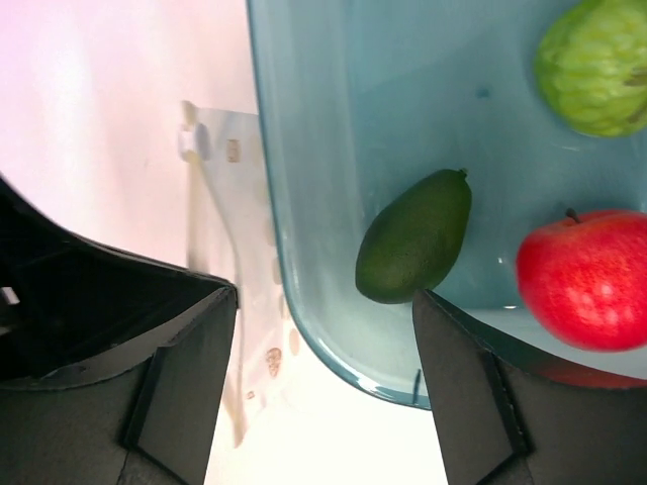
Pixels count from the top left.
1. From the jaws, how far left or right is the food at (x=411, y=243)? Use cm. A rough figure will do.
Probably 5 centimetres to the right.
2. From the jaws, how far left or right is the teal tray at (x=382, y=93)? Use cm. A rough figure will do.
Roughly 4 centimetres to the right.
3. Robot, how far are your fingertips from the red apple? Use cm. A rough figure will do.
13 centimetres, roughly.
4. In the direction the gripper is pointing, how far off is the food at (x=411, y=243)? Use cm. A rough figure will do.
Around 7 centimetres to go.
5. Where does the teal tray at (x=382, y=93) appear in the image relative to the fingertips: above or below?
The teal tray at (x=382, y=93) appears above the fingertips in the image.
